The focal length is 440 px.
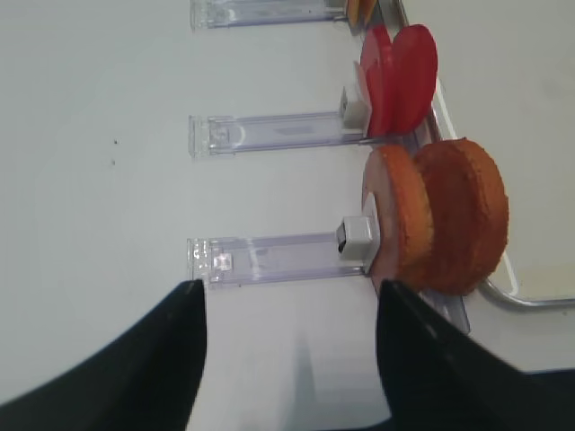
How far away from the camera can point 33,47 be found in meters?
0.42

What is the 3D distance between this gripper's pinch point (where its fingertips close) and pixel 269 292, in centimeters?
18.9

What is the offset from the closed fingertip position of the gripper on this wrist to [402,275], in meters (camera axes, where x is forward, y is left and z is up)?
(0.117, -0.061, -0.015)

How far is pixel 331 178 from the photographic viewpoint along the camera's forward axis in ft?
1.15

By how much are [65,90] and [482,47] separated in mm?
383

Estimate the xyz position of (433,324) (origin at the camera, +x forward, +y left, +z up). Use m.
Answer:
(0.091, -0.030, -0.027)

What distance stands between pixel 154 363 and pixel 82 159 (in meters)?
0.32

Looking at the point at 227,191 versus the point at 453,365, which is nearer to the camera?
the point at 453,365

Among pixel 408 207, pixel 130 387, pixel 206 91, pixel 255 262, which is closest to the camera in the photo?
pixel 130 387

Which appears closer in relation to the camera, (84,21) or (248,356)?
(248,356)

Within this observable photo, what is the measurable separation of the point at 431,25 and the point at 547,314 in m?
0.28

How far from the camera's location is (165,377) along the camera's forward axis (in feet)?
0.28

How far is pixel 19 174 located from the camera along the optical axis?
1.154 ft

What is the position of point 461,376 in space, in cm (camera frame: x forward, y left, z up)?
(7.2, -2.8, -3.0)

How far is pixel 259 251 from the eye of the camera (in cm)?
32.0

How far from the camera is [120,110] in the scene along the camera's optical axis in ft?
1.26

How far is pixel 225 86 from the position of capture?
397mm

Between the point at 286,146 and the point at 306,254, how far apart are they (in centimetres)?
9.7

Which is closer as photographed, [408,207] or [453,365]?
[453,365]

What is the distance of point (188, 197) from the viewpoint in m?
0.34

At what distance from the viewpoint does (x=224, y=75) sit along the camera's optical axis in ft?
1.32

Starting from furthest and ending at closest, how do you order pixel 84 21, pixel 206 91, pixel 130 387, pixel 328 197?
1. pixel 84 21
2. pixel 206 91
3. pixel 328 197
4. pixel 130 387

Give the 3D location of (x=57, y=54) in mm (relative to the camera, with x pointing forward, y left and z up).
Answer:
(416, 216, 132)

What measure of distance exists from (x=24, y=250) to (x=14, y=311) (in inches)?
1.72

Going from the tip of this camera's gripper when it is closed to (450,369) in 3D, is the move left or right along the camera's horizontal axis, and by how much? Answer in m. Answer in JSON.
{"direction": "right", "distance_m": 0.026}

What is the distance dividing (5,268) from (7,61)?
209 millimetres

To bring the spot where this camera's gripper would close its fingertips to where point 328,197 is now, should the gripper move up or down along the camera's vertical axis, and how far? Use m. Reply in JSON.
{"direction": "up", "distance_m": 0.027}
